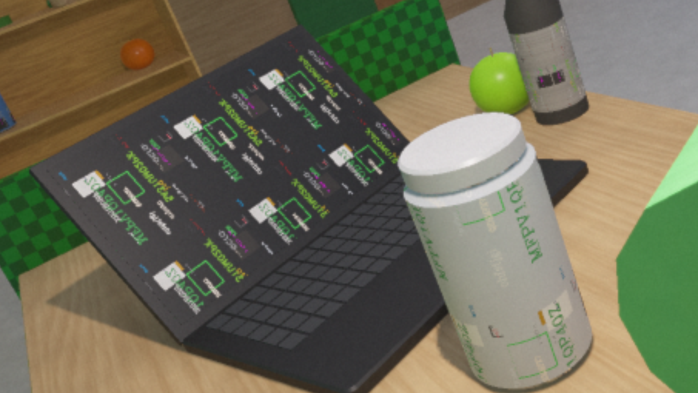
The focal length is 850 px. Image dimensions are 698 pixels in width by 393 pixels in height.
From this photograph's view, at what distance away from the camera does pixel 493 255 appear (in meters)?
0.457

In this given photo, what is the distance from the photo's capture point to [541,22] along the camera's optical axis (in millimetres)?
790

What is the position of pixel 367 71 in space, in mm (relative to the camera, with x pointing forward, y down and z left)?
(1118, -164, -25)

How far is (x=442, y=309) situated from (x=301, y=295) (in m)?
0.137

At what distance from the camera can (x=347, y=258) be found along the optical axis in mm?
715

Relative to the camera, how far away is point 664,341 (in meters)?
0.265

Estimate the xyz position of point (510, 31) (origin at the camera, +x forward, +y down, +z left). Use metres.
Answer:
(0.814, -0.161, -0.157)

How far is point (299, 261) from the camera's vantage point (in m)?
0.747

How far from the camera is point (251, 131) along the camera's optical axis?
0.807 meters

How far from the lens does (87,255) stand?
3.291 ft

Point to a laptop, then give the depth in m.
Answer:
(267, 219), 0.771 m

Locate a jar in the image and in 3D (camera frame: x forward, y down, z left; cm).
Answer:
[496, 250], at (45.5, 2.9, -8.0)

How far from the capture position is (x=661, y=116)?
2.488ft

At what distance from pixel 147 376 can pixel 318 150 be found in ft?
0.838

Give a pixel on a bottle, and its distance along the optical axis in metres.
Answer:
[543,45], 0.799 metres
